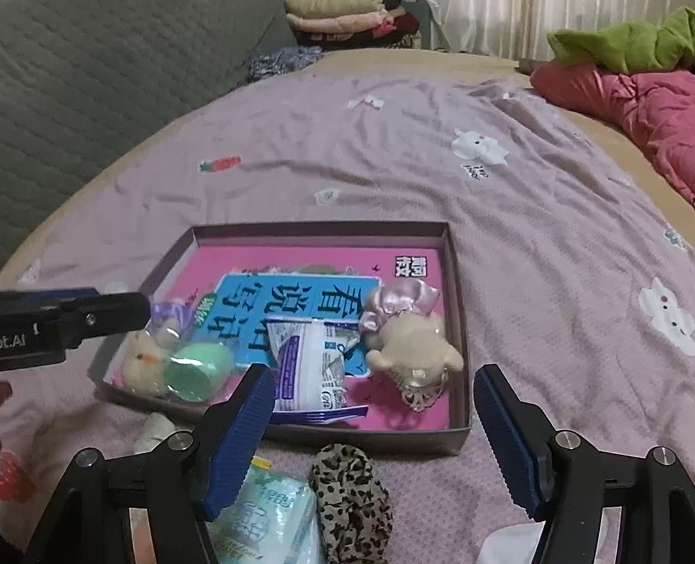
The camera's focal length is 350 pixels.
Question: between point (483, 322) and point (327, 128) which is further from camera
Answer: Point (327, 128).

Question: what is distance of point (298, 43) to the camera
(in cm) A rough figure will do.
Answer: Roughly 154 cm.

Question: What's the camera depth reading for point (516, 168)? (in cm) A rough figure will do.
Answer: Roughly 46 cm.

